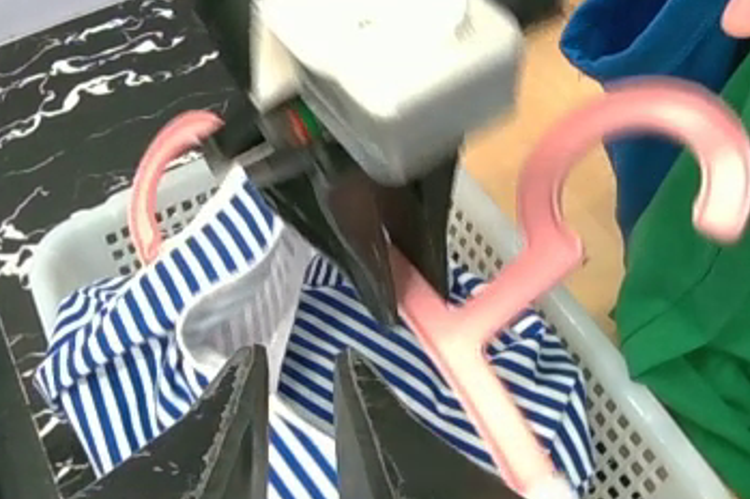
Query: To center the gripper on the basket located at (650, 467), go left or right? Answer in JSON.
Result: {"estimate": "right"}
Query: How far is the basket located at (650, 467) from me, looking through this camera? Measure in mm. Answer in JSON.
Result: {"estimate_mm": 429}
